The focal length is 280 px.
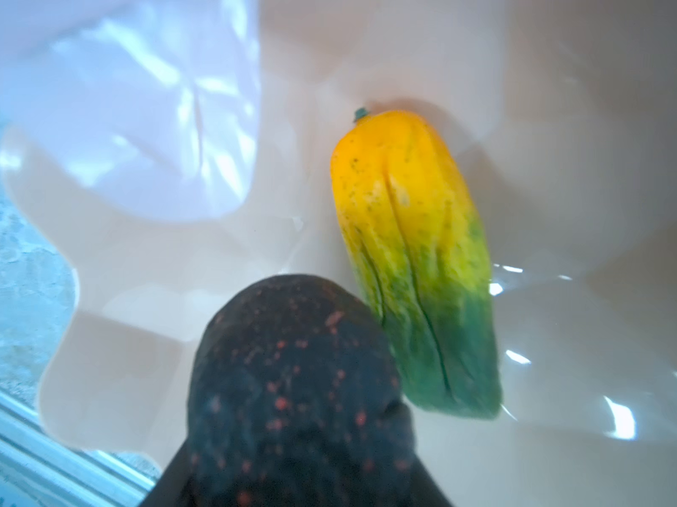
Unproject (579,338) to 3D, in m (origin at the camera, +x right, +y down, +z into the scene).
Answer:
(0.094, 0.032, 0.131)

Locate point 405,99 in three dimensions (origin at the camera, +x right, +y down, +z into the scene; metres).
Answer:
(0.023, -0.052, 0.107)

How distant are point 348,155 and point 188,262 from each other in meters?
0.082

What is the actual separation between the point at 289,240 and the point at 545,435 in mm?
139

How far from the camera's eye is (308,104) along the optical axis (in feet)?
0.342

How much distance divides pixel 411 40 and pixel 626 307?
117 millimetres

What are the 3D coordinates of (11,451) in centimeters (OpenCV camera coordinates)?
(-26.2, 15.0, 18.9)

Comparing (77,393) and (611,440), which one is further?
(611,440)

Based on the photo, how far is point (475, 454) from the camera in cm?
14.8

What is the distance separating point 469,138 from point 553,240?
50 millimetres

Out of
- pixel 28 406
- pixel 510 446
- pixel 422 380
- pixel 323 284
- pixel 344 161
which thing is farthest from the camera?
pixel 28 406

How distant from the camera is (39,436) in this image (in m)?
0.186

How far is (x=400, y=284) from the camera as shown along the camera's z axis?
0.105m

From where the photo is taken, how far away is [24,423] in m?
0.182

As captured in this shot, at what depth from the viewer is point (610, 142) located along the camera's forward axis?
0.102m

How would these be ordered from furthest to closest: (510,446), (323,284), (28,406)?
(28,406) → (510,446) → (323,284)

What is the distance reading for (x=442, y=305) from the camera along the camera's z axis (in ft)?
0.345

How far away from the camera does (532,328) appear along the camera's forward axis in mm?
139

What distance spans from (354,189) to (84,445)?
0.145 meters

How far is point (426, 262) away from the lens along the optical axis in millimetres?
100

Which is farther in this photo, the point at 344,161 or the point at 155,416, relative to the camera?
the point at 155,416
